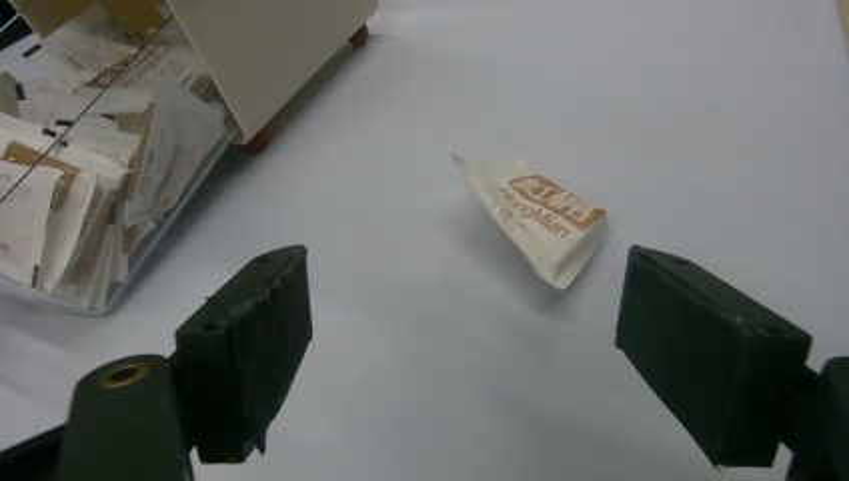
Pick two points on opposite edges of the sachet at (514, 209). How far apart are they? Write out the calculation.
Real size ≈ 5.5 cm
Endpoints: (469, 182), (591, 255)
Size in pixels = √((591 − 469)² + (255 − 182)²) = 142 px
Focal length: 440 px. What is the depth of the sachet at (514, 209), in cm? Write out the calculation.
Distance from the camera = focal length × real size / size in pixels = 440 × 5.5 / 142 = 17.0 cm
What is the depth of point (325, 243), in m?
0.197
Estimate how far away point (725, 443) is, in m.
0.069
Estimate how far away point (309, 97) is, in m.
0.280
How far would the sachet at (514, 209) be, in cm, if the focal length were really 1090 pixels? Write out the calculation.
Distance from the camera = focal length × real size / size in pixels = 1090 × 5.5 / 142 = 42.2 cm
